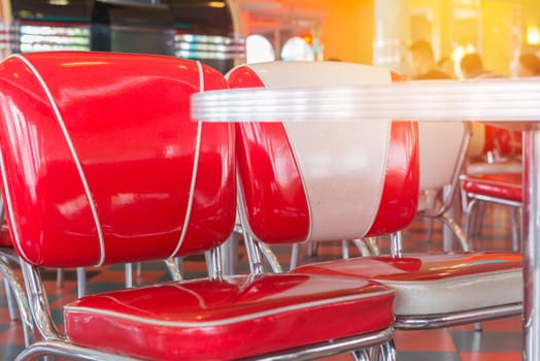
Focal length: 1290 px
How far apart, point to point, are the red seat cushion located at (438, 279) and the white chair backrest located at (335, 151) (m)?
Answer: 0.42m
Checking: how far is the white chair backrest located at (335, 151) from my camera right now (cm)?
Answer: 248cm
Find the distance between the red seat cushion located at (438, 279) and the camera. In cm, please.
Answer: 215cm
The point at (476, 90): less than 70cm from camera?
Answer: no
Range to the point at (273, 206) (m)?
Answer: 2.38m
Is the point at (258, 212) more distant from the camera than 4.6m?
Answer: no
